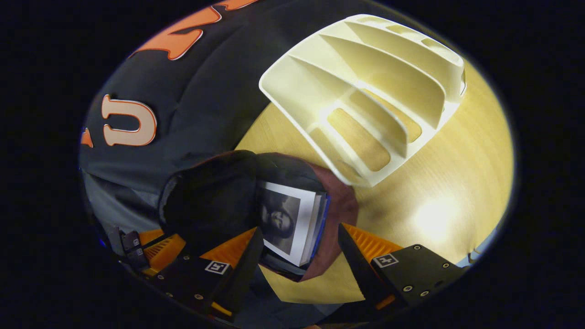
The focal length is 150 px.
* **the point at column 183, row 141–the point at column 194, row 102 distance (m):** 0.182
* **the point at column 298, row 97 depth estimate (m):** 0.257
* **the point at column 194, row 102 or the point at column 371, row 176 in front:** point at column 371, row 176
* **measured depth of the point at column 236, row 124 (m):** 0.510
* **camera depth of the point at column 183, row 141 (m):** 0.423
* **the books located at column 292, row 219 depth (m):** 0.245
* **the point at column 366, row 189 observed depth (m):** 0.247
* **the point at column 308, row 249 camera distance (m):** 0.222
